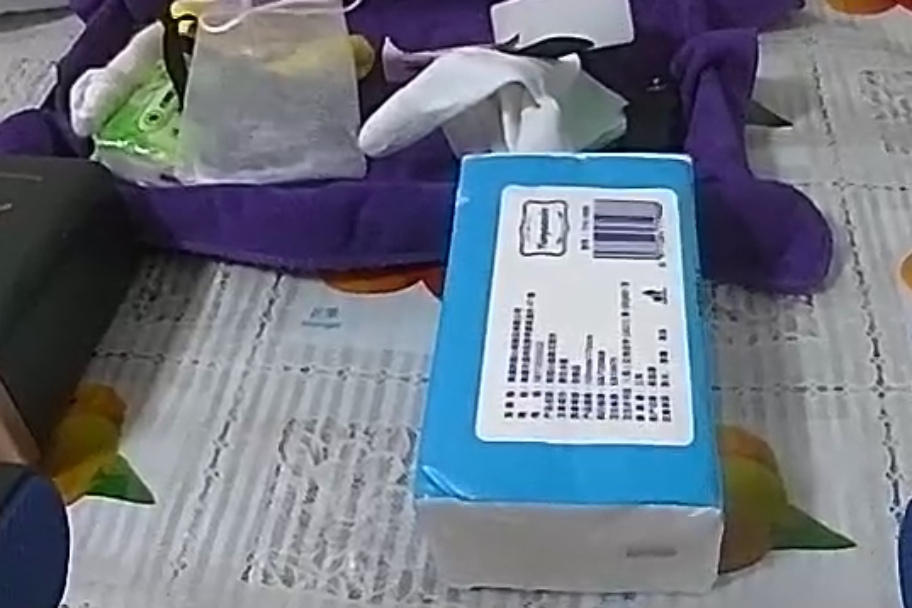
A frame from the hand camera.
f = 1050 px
Of the purple cloth at (703, 14) and the blue box, the more remote from the camera is the purple cloth.
To fit around the blue box, the fingers should spread 86 millimeters.
The purple cloth at (703, 14) and the blue box at (571, 427) sit about 278 millimeters from each other.
